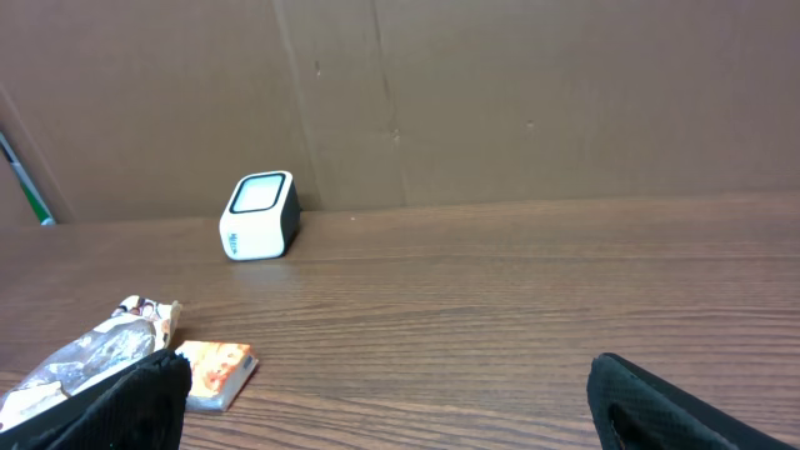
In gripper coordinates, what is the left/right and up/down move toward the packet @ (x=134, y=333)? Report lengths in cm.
26.0 cm to the left, then 19.2 cm down.

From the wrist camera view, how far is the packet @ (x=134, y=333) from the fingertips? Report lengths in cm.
40.3 cm.

